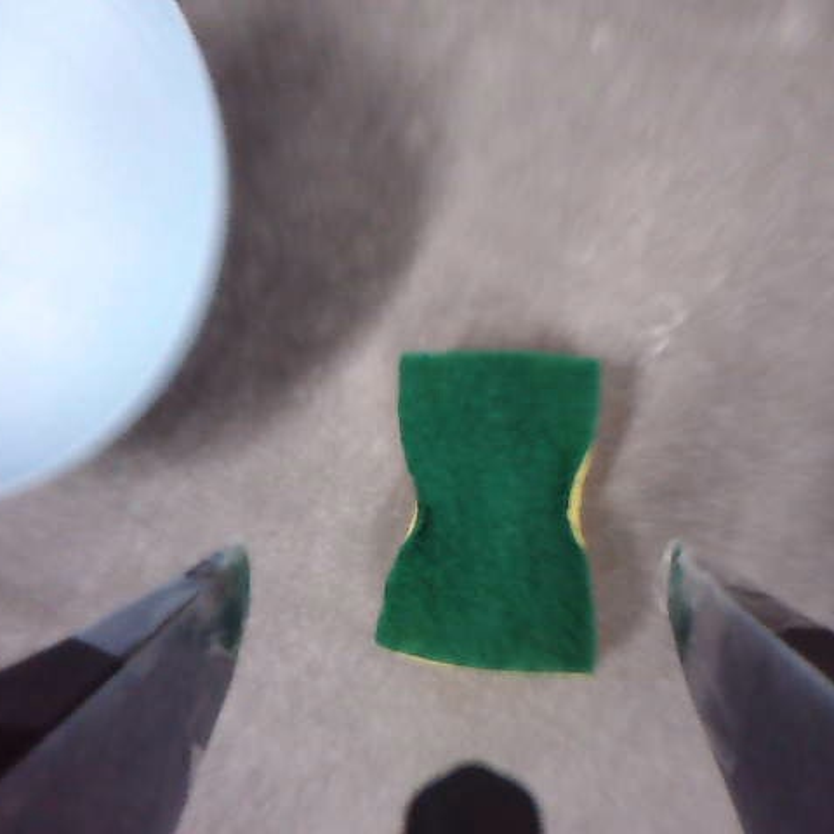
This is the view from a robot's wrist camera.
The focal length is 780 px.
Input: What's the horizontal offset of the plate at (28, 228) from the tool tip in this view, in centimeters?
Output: left 16.4 centimeters
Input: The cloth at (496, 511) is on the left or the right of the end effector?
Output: right
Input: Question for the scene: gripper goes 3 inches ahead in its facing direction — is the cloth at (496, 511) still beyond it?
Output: yes
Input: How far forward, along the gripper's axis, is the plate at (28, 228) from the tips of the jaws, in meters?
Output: 0.190 meters
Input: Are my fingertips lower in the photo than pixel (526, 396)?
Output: yes
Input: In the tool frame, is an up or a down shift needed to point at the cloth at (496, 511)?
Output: down
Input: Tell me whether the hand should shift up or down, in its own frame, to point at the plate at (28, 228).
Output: up
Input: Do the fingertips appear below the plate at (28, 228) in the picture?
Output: yes
